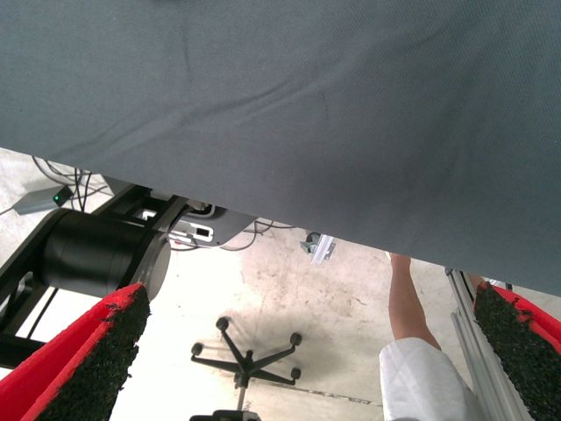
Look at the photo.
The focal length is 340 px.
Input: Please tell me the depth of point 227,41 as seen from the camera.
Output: That's 17.0 centimetres.
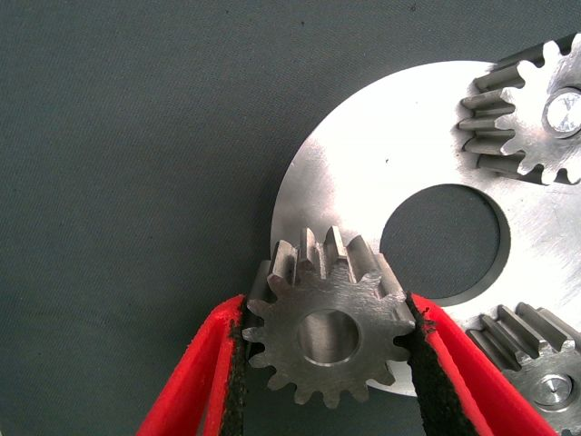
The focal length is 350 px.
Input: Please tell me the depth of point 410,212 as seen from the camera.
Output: That's 13.8 centimetres.
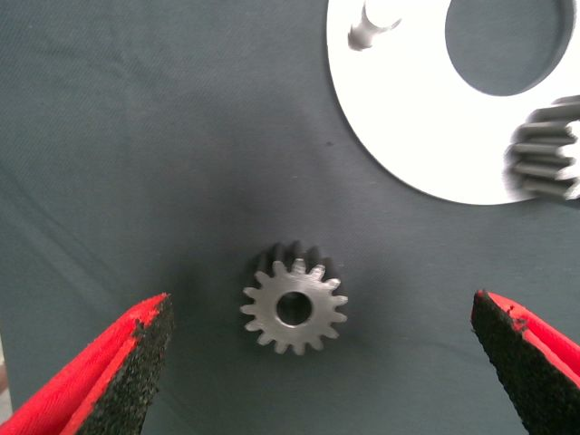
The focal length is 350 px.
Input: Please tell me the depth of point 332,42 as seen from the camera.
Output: That's 13.3 centimetres.
